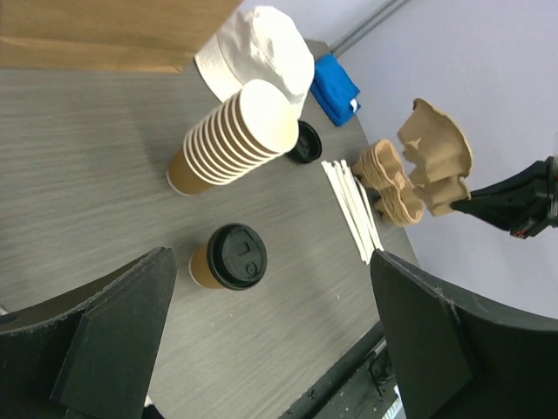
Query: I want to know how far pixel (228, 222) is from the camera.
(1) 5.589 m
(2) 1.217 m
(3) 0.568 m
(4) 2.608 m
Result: (3) 0.568 m
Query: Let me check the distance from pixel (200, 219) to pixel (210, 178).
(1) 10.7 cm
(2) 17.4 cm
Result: (1) 10.7 cm
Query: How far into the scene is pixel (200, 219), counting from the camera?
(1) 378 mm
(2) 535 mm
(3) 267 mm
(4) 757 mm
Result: (2) 535 mm
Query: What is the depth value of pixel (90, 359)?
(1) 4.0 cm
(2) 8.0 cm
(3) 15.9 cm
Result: (2) 8.0 cm
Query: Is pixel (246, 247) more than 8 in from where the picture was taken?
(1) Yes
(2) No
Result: (1) Yes
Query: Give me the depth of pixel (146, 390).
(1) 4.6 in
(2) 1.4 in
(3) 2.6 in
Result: (1) 4.6 in
